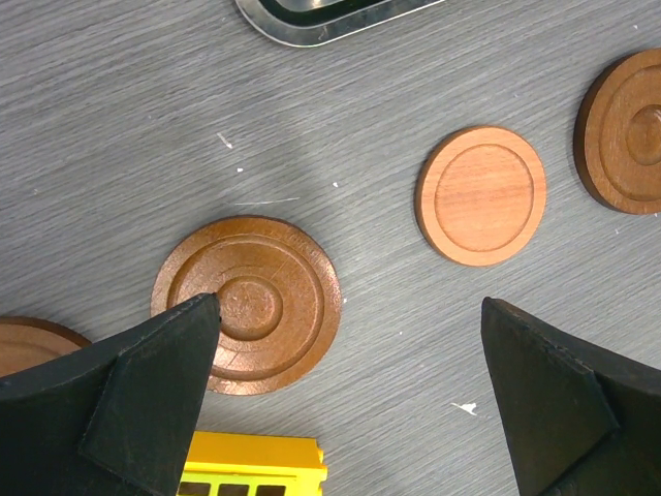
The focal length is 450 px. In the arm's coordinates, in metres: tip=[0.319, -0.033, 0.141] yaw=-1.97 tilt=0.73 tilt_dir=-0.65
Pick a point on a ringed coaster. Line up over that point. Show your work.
Ringed coaster: at (650, 114)
Spot straight below the gripper: (308, 248)
Gap right in the image ≈ 0.233 m
Gap up in the image ≈ 0.083 m
Image right, in the arm's axes = (cos(yaw), sin(yaw)) = (cos(-1.97), sin(-1.97)) = (-0.389, -0.921)
Image up, in the arm's axes = (-sin(yaw), cos(yaw)) = (0.921, -0.389)
Move = gap right * image right + gap up * image up = 0.233 * (-0.389, -0.921) + 0.083 * (0.921, -0.389) = (-0.014, -0.247) m
Target = tip + move = (0.319, -0.033) + (-0.014, -0.247) = (0.305, -0.280) m
Distance to move = sqrt((-0.014)^2 + (-0.247)^2) = 0.247 m
Lined up before the move (within 0.02 m)? 0.247 >= 0.02, so no
